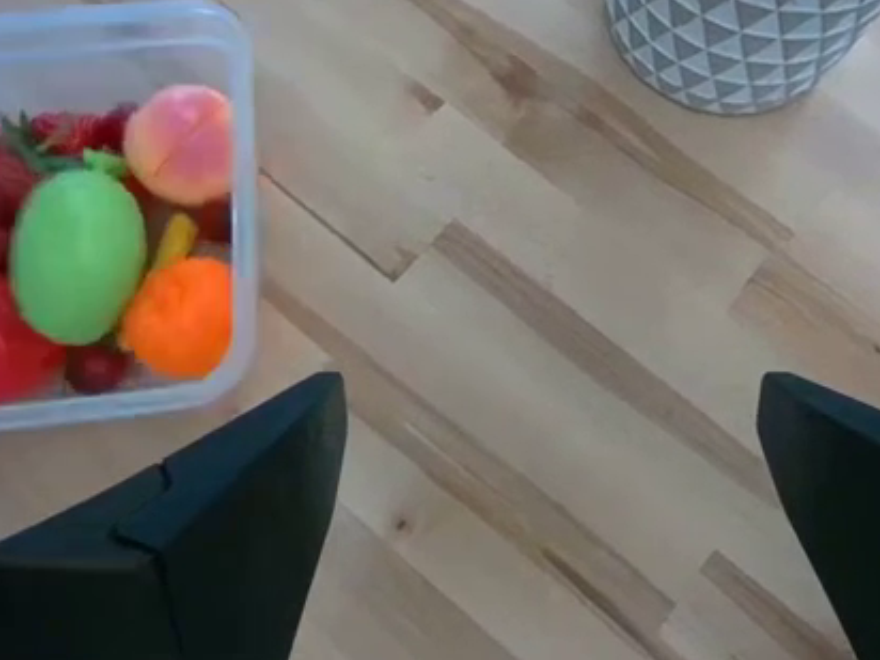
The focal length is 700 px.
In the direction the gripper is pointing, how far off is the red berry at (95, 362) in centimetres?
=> 16.2
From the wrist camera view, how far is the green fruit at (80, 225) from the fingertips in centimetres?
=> 23.5
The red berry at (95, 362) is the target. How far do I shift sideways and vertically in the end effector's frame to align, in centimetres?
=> left: 18.3, then down: 7.6
